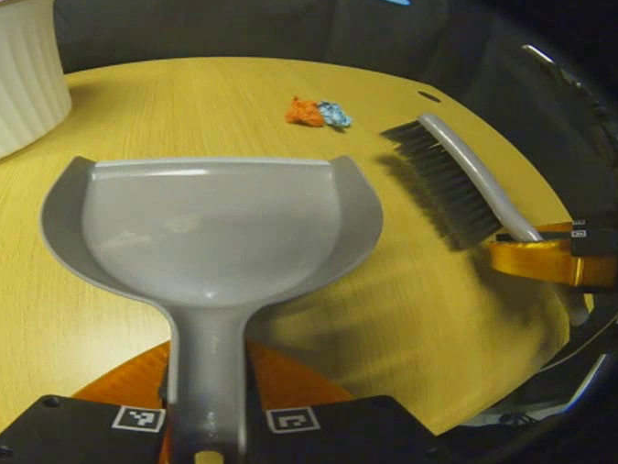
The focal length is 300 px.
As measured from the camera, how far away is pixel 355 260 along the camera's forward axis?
0.14m

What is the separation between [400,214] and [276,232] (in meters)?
0.11

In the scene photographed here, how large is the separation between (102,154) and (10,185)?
93 millimetres

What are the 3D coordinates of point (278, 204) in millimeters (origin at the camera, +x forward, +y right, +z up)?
(180, -18, 20)

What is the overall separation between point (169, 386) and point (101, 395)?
25 mm

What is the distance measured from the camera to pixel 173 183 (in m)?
0.17

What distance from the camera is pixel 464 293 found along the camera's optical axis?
7.44 inches

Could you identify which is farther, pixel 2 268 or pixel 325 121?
pixel 325 121

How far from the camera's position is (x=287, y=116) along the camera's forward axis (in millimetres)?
266

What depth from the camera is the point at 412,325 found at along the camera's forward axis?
0.531 ft

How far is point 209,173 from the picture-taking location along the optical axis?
178mm

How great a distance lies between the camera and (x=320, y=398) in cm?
8.4

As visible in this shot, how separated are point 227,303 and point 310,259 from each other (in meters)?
0.06

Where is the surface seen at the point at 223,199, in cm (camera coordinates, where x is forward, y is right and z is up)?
(17.2, -5.2, 2.3)

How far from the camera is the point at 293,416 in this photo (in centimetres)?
6.7

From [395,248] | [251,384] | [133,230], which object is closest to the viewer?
[251,384]

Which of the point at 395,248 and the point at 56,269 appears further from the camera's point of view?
the point at 395,248
